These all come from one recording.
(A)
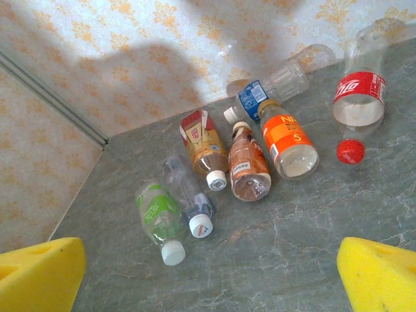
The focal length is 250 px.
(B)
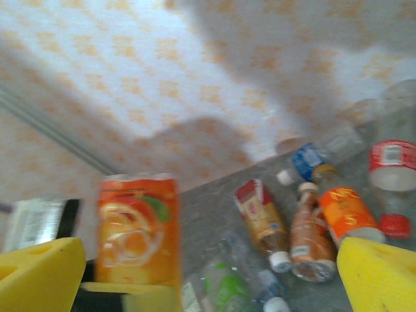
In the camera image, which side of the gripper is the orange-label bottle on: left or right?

right

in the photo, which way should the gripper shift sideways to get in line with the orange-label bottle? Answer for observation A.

right

